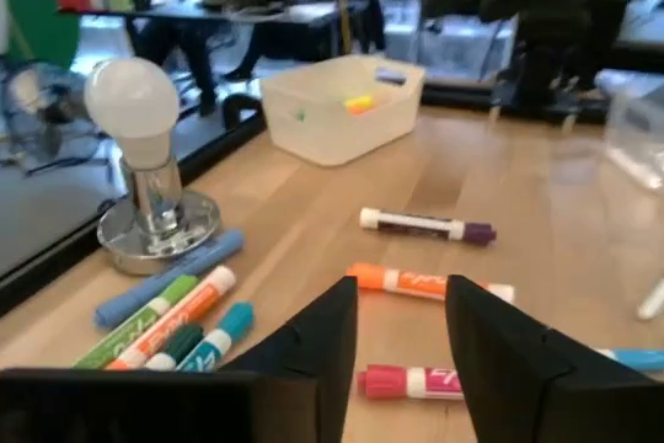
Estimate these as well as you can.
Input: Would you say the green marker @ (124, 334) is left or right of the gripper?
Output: Going by the photo, left.
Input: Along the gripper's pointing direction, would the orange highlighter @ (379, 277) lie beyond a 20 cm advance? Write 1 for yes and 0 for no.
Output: 0
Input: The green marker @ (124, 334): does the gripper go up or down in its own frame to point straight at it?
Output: Shift down.
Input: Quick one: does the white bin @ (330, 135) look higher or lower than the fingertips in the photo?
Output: In the photo, the white bin @ (330, 135) appears higher than the fingertips.
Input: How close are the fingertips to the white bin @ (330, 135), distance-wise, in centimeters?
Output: Around 36 cm to the white bin @ (330, 135).
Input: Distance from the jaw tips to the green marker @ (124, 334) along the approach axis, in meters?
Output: Approximately 0.12 m.
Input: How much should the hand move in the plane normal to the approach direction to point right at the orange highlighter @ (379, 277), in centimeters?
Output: You'd move 1 cm right and 8 cm down.
